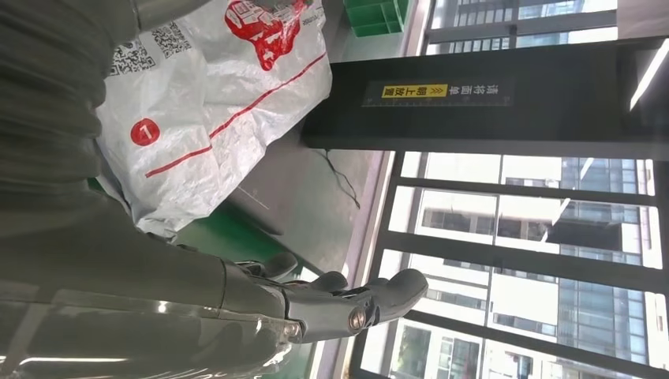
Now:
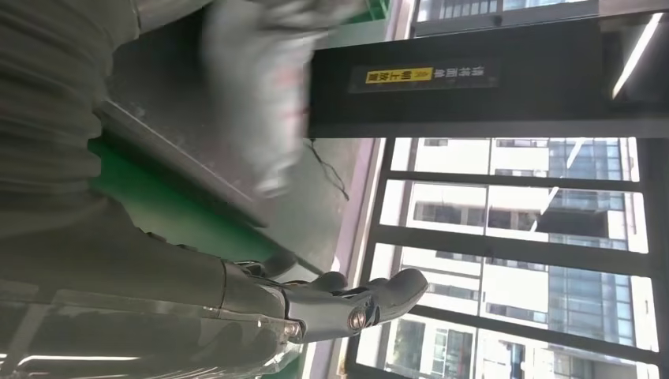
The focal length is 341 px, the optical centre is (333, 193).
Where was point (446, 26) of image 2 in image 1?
[461, 34]
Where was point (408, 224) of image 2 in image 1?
[416, 231]
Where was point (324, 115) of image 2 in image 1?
[339, 127]
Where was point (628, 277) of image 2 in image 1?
[641, 293]
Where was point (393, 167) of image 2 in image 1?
[403, 174]
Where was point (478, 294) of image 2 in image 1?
[486, 303]
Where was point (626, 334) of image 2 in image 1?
[639, 351]
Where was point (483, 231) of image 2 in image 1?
[492, 241]
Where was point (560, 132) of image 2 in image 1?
[572, 152]
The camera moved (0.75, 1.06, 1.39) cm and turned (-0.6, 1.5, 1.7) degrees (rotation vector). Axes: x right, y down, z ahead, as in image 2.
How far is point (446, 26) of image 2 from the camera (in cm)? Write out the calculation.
Same point in image 1: (461, 34)
Lens distortion: small
Without the rotation = (461, 34) rotated by (0.6, -1.5, -1.7) degrees = (447, 28)
Parallax in y = 28 − 26 = 2 px, too small to triangulate
Depth ≈ 387.2 cm
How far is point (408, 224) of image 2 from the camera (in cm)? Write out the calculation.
Same point in image 1: (416, 231)
Lens distortion: small
Without the rotation = (416, 231) rotated by (0.6, -1.5, -1.7) degrees = (408, 225)
Parallax in y = 225 − 224 = 1 px, too small to triangulate
Depth ≈ 345.8 cm
